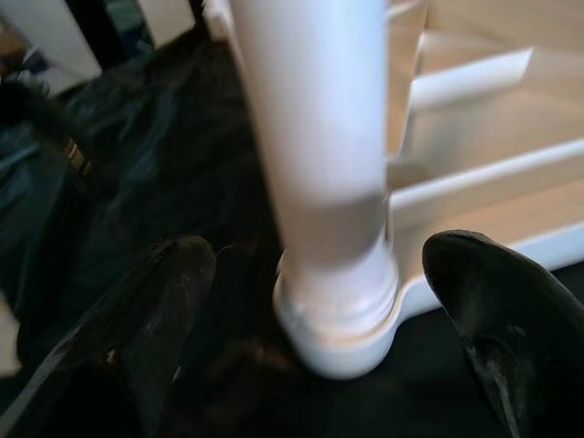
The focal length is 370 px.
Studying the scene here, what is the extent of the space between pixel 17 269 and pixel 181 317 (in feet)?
0.744

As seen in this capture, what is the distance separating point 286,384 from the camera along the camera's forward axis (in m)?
0.171

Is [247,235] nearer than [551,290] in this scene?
No

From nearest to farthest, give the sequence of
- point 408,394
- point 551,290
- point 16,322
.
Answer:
point 551,290 < point 408,394 < point 16,322

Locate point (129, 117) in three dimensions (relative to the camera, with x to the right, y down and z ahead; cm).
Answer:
(-16.5, -9.8, 37.7)

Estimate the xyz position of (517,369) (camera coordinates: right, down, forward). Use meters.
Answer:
(0.041, 0.028, 0.067)

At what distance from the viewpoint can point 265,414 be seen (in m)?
0.162

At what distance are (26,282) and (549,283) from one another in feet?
0.917

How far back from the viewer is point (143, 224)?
0.844 ft

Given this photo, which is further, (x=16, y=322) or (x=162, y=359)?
(x=16, y=322)

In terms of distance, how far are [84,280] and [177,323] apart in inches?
7.51

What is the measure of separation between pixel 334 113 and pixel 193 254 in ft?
0.166

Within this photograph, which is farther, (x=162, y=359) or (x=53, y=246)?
(x=53, y=246)

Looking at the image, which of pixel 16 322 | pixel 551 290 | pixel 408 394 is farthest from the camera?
pixel 16 322

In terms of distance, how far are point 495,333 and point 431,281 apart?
26 millimetres

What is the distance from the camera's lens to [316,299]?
14.8 centimetres

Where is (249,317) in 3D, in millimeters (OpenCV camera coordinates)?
(-22, 56, 197)

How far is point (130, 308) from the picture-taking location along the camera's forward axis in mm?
67

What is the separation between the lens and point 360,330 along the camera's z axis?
0.498 feet

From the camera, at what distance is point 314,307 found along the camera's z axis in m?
0.150

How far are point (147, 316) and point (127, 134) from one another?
326 mm

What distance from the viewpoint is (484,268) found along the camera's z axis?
7.8 cm

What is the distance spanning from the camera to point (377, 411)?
6.25 inches
